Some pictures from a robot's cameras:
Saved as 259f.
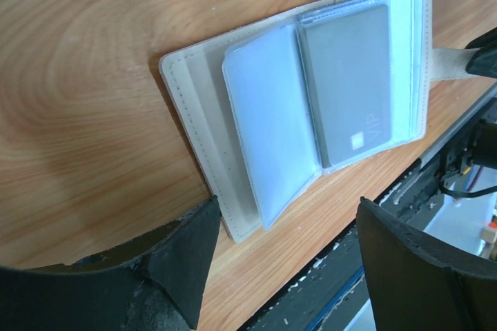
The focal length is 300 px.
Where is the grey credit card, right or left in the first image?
right
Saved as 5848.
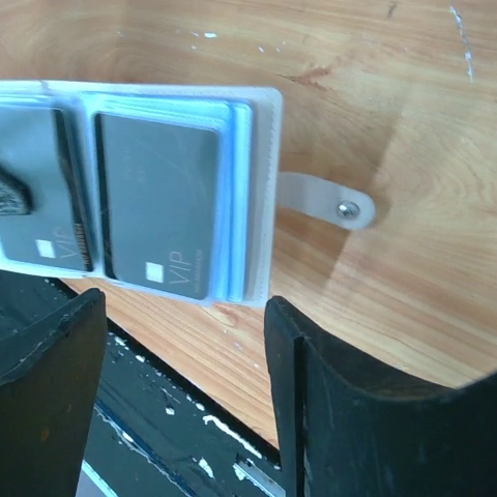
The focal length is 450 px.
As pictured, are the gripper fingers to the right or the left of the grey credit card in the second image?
right
